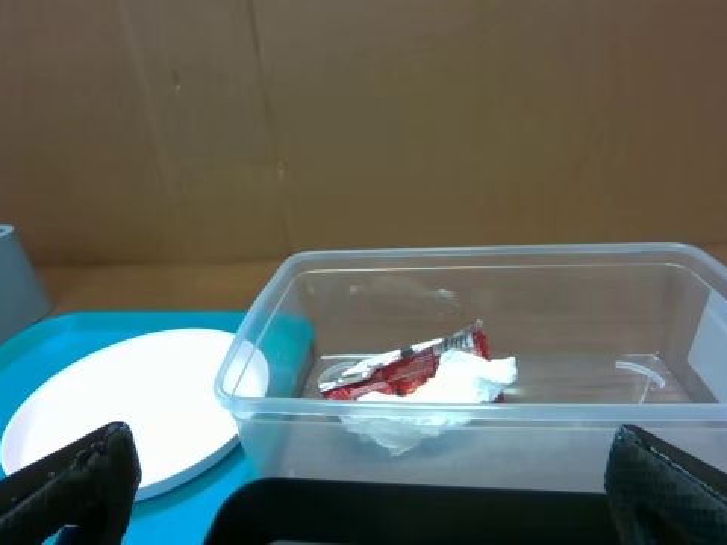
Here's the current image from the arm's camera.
distance from camera to the point at [555, 120]? Say it as you would aloud.

fifty-five centimetres

Give an estimate of the distance between the point at [68, 233] and the point at [276, 173]. Say it as you would aloud.

thirty-one centimetres

what's the gap in depth from the point at [724, 453] to the point at [703, 200]
Say it as you would aloud.

thirty-four centimetres

How far into the scene is the point at [68, 233], counting from the camera? Say it as you would aloud.

sixty-seven centimetres

So how far away from us is the point at [276, 173] in this picture? Say it as you would aloud.

sixty centimetres

